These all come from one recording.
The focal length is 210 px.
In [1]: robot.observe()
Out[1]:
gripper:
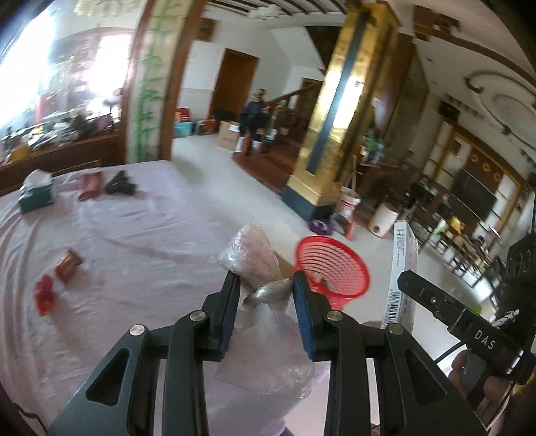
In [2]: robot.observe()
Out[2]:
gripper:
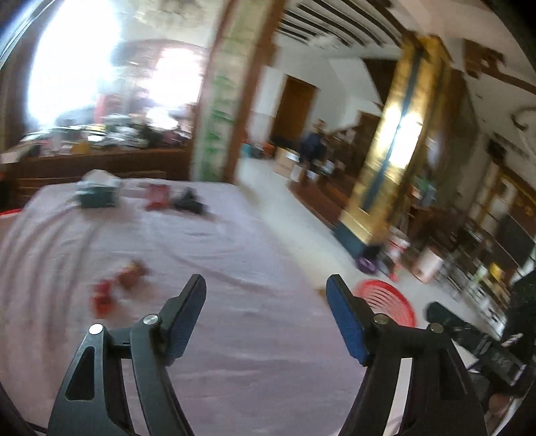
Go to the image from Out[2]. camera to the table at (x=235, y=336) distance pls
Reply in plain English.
Maybe 0.32 metres.
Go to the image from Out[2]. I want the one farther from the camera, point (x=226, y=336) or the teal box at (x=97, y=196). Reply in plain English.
The teal box at (x=97, y=196) is further.
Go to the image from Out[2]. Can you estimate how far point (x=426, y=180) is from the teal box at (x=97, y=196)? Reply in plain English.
The distance is about 2.61 metres.
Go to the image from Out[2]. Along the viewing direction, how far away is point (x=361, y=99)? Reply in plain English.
4.47 metres.
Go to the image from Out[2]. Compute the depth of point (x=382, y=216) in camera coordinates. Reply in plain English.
Maybe 1.80 metres.
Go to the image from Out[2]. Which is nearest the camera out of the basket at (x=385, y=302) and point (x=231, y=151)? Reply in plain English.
The basket at (x=385, y=302) is closer to the camera.
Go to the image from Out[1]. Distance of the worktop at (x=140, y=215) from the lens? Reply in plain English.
Its depth is about 0.46 metres.
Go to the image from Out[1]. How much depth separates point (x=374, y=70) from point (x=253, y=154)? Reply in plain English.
Looks like 1.76 metres.
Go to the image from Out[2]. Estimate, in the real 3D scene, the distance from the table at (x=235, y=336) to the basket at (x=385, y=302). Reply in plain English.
roughly 0.44 metres
